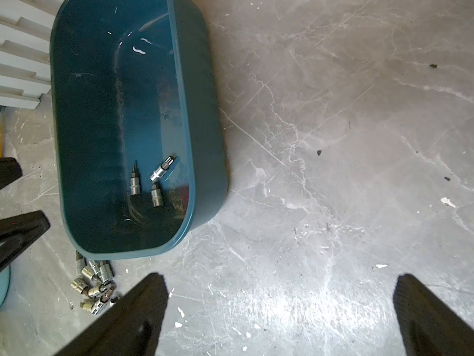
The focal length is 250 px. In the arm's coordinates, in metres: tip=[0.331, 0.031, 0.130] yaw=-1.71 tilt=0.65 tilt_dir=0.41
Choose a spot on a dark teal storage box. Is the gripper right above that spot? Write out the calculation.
Dark teal storage box: pixel (133, 86)
Spot straight below the gripper: (329, 219)
Gap right in the picture ≈ -0.233 m
Gap up in the picture ≈ 0.131 m
Picture right, in the arm's axes = (cos(yaw), sin(yaw)) = (cos(-1.71), sin(-1.71)) = (-0.139, -0.990)
Picture up, in the arm's axes = (-sin(yaw), cos(yaw)) = (0.990, -0.139)
Move = gap right × picture right + gap up × picture up = -0.233 × (-0.139, -0.990) + 0.131 × (0.990, -0.139) = (0.162, 0.212) m
Target = tip + move = (0.331, 0.031) + (0.162, 0.212) = (0.493, 0.243) m
Distance to move = √(0.162² + 0.212²) = 0.267 m
Lined up (within 0.02 m)? 0.267 ≥ 0.02, so no
